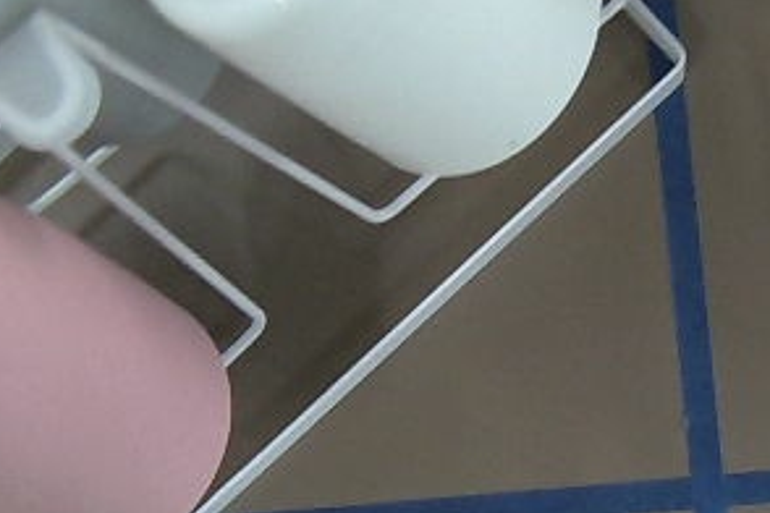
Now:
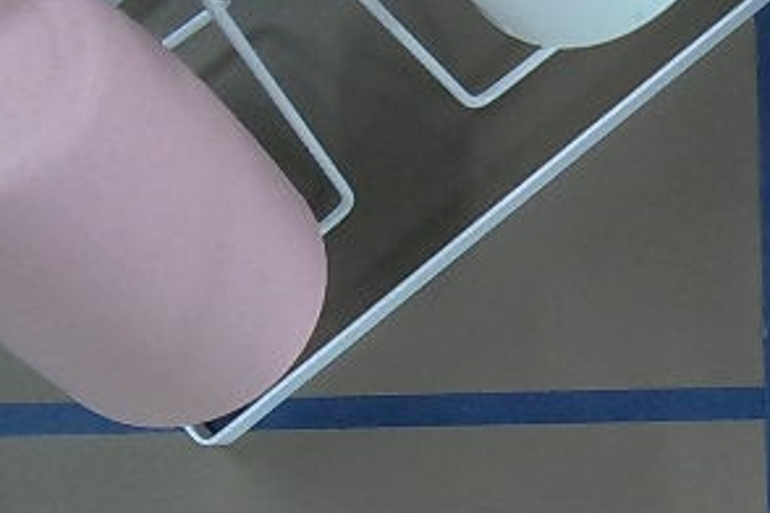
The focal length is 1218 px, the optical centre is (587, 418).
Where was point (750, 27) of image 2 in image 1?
[650, 123]
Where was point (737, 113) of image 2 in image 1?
[643, 208]
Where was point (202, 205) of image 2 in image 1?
[77, 371]
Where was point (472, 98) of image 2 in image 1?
[376, 213]
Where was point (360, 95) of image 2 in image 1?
[268, 214]
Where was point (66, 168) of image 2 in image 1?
out of view
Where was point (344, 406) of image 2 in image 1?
out of view
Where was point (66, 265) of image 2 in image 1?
out of view
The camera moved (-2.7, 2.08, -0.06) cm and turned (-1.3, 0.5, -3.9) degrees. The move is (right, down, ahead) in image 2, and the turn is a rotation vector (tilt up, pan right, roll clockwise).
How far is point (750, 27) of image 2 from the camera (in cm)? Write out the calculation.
Same point in image 1: (650, 123)
Lens distortion: small
Corrected for the turn = (650, 123) rotated by (1.3, -0.5, 3.9) degrees = (661, 98)
Disparity in x = 661 - 750 = -89 px
Pixels from centre = 661 - 587 = 74 px
Depth = (focal length * move right - pixels from centre * move ahead) / disparity = (1218 * (-2.7) - 74 * (-0.06)) / (-89) = (-3288.6 - (-4.44)) / (-89) = -3284.16 / (-89) = 36.9 cm
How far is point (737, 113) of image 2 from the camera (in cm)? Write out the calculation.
Same point in image 1: (643, 208)
Lens distortion: small
Corrected for the turn = (643, 208) rotated by (1.3, -0.5, 3.9) degrees = (648, 183)
Disparity in x = 648 - 737 = -89 px
Pixels from centre = 648 - 587 = 61 px
Depth = (focal length * move right - pixels from centre * move ahead) / disparity = (1218 * (-2.7) - 61 * (-0.06)) / (-89) = (-3288.6 - (-3.66)) / (-89) = -3284.94 / (-89) = 36.9 cm
